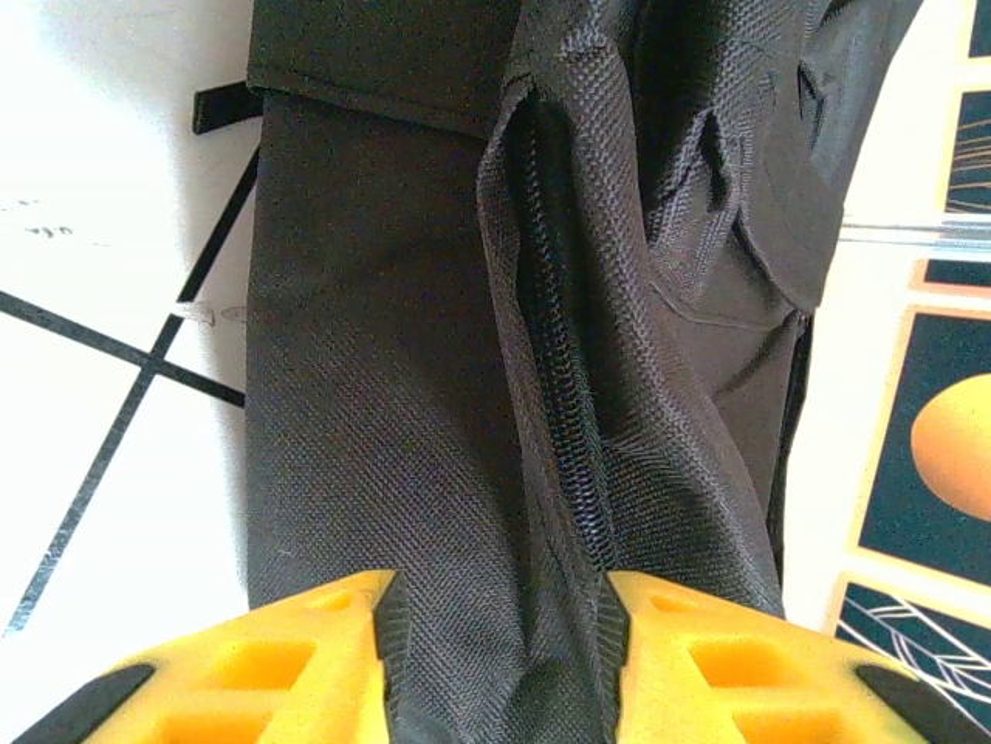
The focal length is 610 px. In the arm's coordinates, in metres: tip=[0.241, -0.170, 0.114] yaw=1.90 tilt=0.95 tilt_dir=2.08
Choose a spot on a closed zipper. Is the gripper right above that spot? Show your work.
Closed zipper: at (565, 357)
Where the gripper would land: (163, 438)
Error right in the image ≈ 0.019 m
Error up in the image ≈ 0.034 m
Image right, in the arm's axes = (cos(yaw), sin(yaw)) = (cos(1.90), sin(1.90)) = (-0.323, 0.946)
Image up, in the arm's axes = (-sin(yaw), cos(yaw)) = (-0.946, -0.323)
Move = error right × image right + error up × image up = 0.019 × (-0.323, 0.946) + 0.034 × (-0.946, -0.323) = (-0.038, 0.007) m
Goal = tip + move = (0.241, -0.170) + (-0.038, 0.007) = (0.203, -0.163) m
Distance to move = √((-0.038)² + 0.007²) = 0.039 m
Lined up (within 0.02 m)? 0.039 ≥ 0.02, so no
